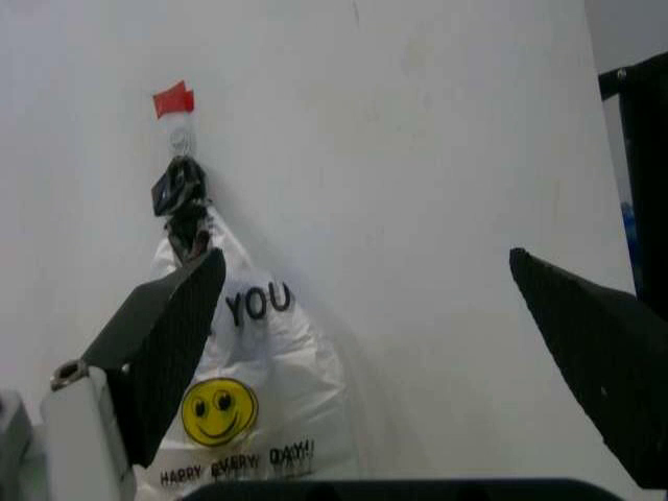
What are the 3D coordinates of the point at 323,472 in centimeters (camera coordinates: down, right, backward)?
(20.2, -1.0, -41.1)

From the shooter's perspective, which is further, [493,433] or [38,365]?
[38,365]

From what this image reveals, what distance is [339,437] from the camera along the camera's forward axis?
0.409 metres

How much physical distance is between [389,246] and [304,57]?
0.209m

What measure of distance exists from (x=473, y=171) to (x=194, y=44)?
1.250ft

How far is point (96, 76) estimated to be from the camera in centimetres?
47.6

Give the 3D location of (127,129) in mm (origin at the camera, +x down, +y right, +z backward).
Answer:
(-129, -287, -473)

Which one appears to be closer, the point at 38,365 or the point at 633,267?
the point at 633,267

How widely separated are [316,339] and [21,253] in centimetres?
47.0

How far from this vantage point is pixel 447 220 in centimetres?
40.7

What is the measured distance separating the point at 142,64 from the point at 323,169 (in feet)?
0.916

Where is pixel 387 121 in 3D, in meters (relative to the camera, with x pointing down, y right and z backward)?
(-0.119, 0.069, -0.414)

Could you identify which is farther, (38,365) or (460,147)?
(38,365)

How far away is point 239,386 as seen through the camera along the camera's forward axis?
0.406 metres

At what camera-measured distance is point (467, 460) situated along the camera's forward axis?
1.358 ft

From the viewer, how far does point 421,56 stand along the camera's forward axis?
40.4 cm

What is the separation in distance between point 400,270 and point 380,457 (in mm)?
182

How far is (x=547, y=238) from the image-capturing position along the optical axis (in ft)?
1.279

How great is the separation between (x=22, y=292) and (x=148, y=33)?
35.5 cm

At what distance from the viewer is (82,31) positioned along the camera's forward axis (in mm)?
477

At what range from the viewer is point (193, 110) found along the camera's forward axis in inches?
17.96
